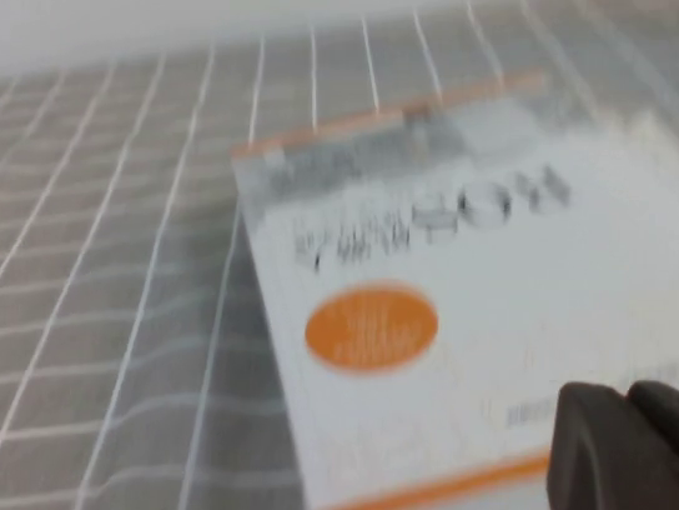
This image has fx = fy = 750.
* **the point at column 197, row 430 distance to camera (millimetres):** 331
* **the point at column 386, row 41 camera range (millimetres):** 708
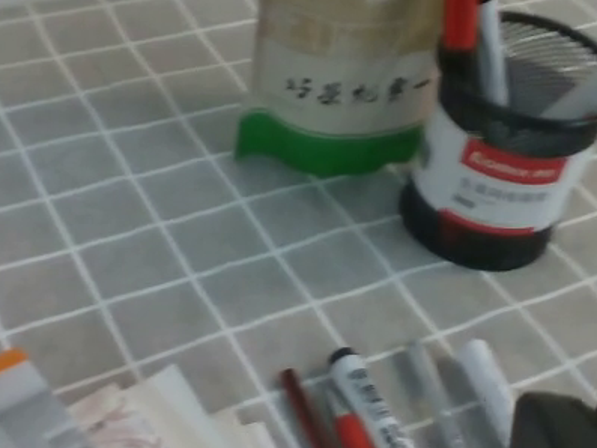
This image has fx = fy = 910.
* **the point at column 519, row 27 distance to camera (millimetres):** 480
* **the point at column 127, row 48 camera range (millimetres):** 599
